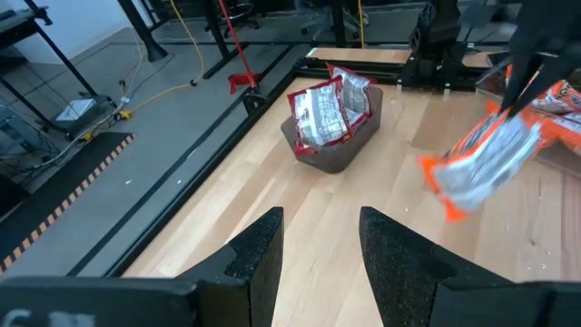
> Can you see the packet? Return a boolean.
true
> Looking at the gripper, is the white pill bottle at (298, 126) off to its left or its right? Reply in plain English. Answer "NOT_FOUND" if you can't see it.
NOT_FOUND
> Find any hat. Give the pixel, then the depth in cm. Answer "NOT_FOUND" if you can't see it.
NOT_FOUND
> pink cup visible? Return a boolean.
false
